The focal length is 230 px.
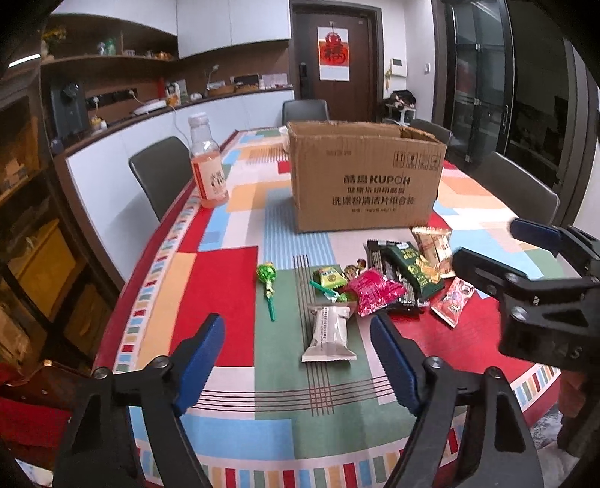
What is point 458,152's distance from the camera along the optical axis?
1.501 m

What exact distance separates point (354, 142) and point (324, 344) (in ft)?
0.783

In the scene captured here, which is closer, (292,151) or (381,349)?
(381,349)

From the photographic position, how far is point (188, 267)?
0.314m

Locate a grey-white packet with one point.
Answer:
(329, 334)

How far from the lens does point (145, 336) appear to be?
220 mm

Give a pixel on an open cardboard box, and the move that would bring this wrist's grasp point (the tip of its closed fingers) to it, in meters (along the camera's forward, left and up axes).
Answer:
(366, 180), offset (0.169, -0.096, 0.139)

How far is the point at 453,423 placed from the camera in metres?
0.133

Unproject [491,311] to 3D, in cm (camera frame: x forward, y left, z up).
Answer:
(22.0, -25.8, -7.4)

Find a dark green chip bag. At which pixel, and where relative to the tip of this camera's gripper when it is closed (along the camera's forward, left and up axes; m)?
(414, 270), offset (0.124, -0.143, 0.016)

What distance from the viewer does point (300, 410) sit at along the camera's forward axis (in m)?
0.169

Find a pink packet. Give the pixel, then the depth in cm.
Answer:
(375, 291), 21.3 cm

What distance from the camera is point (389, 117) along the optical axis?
198.0 centimetres

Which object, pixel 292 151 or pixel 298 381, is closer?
pixel 298 381

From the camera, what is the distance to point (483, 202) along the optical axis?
1.467ft

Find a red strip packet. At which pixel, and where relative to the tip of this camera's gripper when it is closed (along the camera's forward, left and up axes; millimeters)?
(452,302), offset (98, -186, -22)

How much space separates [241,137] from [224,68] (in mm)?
1466

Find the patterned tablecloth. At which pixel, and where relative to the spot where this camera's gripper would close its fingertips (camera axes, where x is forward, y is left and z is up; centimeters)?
(225,300), offset (13.6, 8.7, -2.0)

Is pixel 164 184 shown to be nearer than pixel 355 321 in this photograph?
No

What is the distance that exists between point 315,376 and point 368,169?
261 mm

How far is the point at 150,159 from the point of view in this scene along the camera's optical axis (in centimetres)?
70.9

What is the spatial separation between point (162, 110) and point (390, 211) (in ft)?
5.024

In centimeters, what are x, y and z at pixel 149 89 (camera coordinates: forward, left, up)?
(136.9, 135.7, 151.6)
